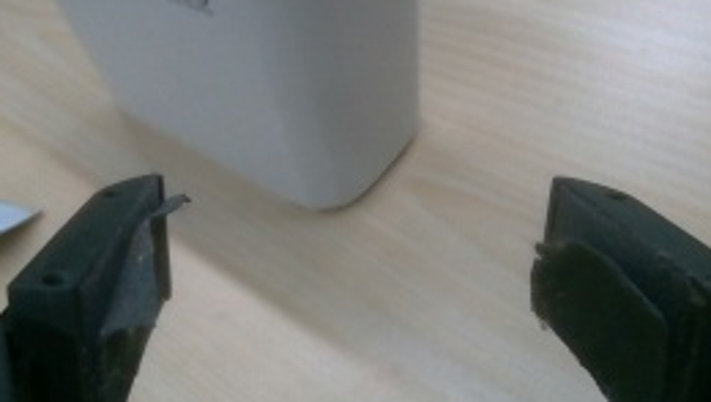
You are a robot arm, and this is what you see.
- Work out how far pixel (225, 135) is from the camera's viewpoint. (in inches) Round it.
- 8 inches.
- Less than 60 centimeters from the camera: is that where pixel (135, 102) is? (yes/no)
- Yes.
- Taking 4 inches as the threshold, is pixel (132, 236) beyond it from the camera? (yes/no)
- No.
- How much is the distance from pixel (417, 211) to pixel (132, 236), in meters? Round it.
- 0.15 meters.
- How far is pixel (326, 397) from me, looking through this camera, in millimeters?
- 183 millimeters.
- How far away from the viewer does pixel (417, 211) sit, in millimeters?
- 221 millimeters.
